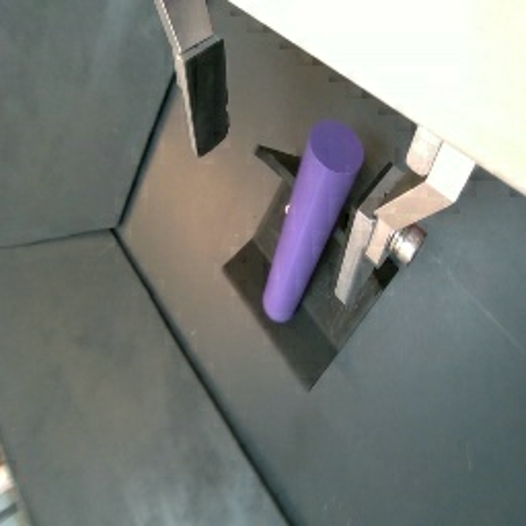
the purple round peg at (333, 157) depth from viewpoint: 18 cm
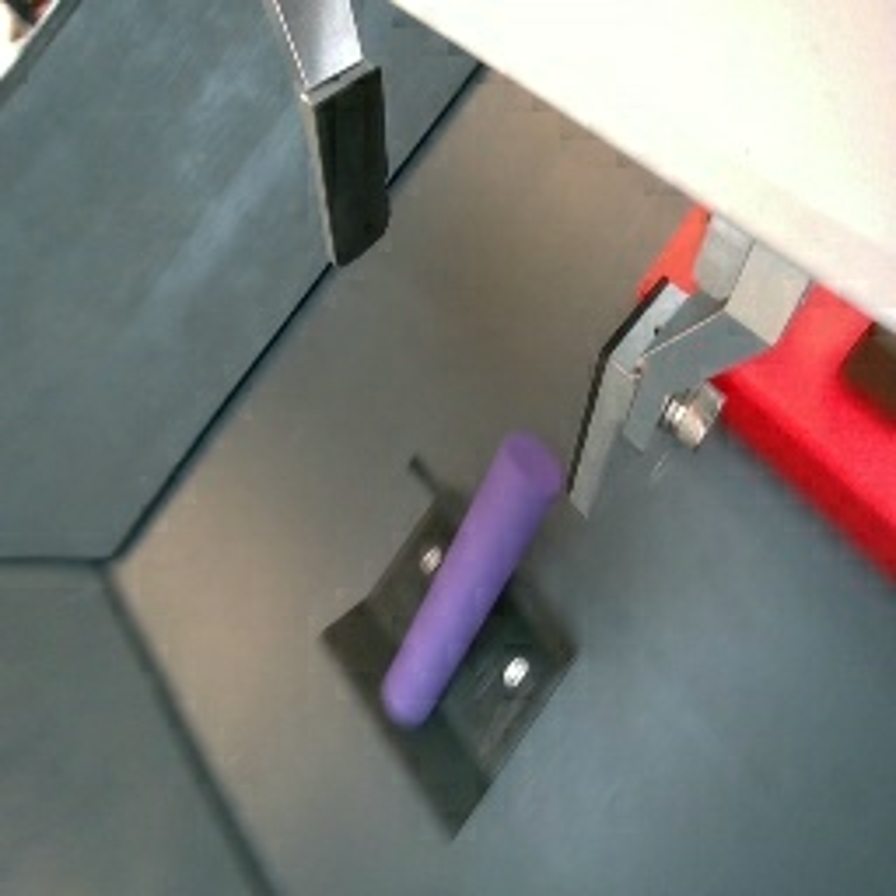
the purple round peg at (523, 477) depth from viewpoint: 25 cm
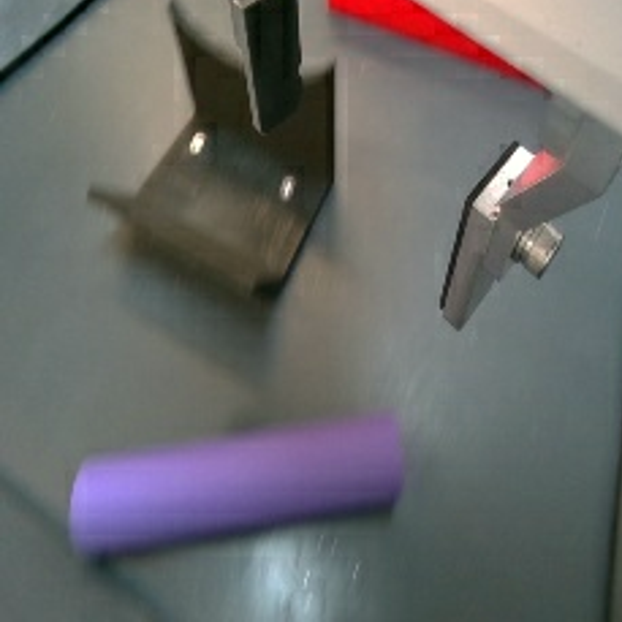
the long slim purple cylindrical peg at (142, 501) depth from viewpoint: 19 cm
